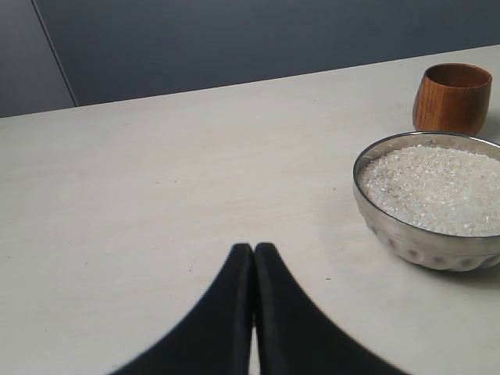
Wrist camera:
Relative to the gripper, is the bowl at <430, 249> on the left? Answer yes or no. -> no
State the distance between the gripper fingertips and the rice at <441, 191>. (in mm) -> 255
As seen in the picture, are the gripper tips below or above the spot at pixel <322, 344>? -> above
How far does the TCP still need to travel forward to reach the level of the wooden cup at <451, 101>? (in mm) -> 303
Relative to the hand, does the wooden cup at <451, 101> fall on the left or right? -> right
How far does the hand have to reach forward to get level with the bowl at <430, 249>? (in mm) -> 131
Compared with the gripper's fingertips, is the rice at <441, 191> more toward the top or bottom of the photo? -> top
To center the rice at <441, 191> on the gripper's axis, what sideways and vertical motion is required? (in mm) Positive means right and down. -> [158, 56]
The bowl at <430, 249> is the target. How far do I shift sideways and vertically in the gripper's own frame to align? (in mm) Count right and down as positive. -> [124, 74]
